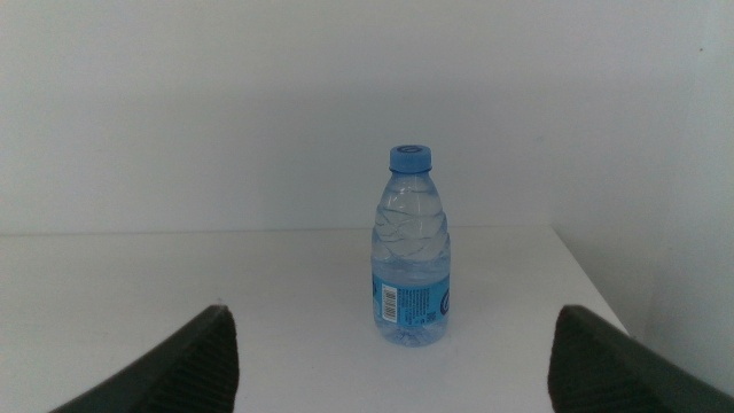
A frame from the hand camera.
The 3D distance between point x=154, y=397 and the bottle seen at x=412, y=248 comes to thirty-two centimetres.
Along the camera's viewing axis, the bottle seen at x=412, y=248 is thirty-nine centimetres out.
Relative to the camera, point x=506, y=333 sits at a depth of forty-four centimetres.
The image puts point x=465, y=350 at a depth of forty-two centimetres.
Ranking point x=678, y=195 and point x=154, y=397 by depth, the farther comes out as point x=678, y=195.
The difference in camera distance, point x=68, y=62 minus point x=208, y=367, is forty-seven centimetres.
